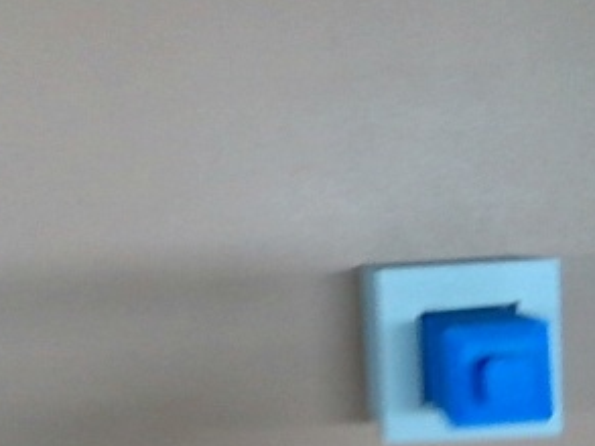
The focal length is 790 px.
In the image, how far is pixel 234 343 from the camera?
0.48 m

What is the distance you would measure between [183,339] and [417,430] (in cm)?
15.8

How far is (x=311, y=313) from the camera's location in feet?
1.57

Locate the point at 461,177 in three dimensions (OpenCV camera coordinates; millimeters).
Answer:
(97, -26, 481)

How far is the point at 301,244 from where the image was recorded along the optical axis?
18.85 inches

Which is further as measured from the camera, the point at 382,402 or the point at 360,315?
the point at 360,315

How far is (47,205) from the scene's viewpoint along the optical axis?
0.48 metres

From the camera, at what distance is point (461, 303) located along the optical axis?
401 millimetres

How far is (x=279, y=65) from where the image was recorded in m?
0.48

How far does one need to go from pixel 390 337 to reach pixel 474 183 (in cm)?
12.9

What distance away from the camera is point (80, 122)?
0.48 meters

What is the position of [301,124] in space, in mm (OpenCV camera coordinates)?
(2, -58, 481)

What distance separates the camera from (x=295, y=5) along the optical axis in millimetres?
482

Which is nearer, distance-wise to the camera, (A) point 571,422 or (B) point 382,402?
(B) point 382,402

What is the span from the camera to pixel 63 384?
0.47 m

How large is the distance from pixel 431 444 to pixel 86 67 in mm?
312

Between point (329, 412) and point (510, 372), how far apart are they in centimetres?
15.4

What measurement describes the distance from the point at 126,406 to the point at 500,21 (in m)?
0.32

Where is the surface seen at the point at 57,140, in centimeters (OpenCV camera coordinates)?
(-14.7, -5.0, 47.8)

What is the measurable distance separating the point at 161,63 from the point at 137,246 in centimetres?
11.1

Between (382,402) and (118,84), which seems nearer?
(382,402)
